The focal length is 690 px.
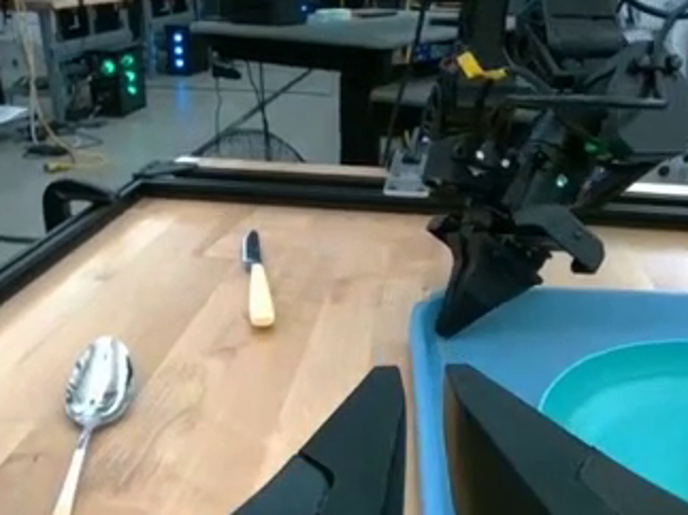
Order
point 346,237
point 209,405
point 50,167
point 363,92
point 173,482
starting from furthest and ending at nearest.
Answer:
point 50,167 → point 363,92 → point 346,237 → point 209,405 → point 173,482

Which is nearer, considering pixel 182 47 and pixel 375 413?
pixel 375 413

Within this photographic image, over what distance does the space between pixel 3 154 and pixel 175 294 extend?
4141 mm

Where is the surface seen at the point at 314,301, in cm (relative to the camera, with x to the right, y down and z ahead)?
(-2.5, 3.7, 57.8)

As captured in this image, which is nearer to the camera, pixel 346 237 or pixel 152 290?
pixel 152 290

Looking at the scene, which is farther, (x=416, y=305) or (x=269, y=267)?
(x=269, y=267)

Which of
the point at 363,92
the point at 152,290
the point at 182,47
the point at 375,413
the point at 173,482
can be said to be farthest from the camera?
the point at 182,47

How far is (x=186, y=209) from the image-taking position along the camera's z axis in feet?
2.59

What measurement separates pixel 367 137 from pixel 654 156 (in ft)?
2.60

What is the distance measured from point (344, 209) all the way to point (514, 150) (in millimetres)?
333

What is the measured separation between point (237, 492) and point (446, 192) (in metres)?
0.26

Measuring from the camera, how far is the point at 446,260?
66.0cm

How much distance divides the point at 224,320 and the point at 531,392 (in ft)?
0.79

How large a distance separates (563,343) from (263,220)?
36.6 centimetres

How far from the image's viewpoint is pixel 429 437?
0.40 m

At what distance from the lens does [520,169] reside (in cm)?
48.2

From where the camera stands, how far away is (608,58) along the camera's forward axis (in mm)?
484

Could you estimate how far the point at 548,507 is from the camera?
63mm

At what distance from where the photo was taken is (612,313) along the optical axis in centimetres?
53.3

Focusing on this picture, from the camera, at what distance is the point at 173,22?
17.042 ft

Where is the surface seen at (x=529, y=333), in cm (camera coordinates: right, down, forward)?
(14.1, 5.8, 52.3)

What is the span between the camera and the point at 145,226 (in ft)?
2.42

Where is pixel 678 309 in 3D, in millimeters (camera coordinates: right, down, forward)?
(261, 41, 533)
